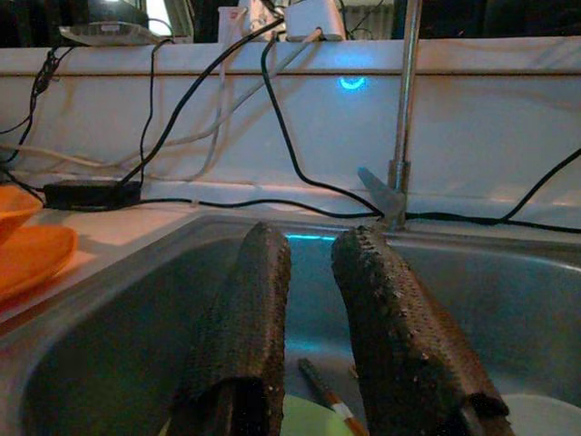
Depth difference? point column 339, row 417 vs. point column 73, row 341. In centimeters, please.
13.5 cm

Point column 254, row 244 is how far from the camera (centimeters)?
8.6 cm

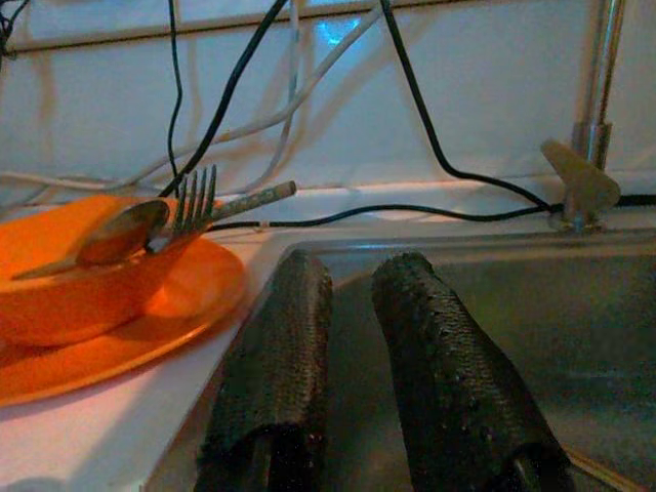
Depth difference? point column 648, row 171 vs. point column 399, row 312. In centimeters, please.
29.9 cm

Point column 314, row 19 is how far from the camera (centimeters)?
35.3 cm

